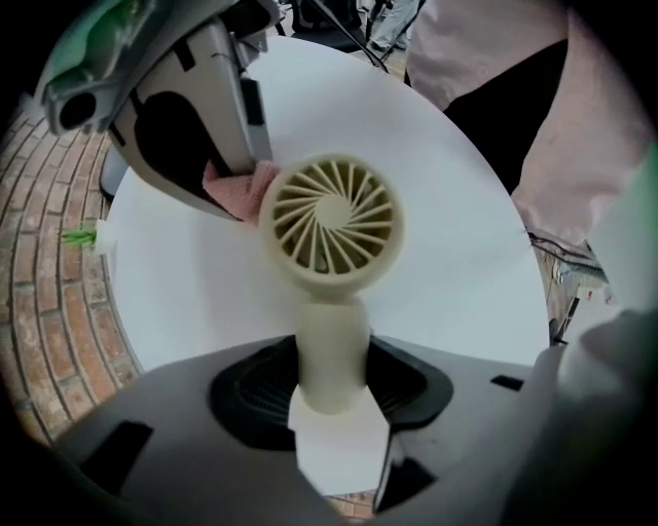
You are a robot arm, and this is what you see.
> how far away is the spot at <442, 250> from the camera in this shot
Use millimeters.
about 103 millimeters
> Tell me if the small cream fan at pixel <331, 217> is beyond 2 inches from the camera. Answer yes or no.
yes
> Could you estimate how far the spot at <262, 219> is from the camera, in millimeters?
about 65 millimeters
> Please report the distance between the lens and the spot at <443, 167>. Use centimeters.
about 10.0 centimeters
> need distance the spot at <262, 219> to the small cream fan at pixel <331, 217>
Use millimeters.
about 37 millimeters
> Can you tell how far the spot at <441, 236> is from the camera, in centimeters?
about 10.3 centimeters
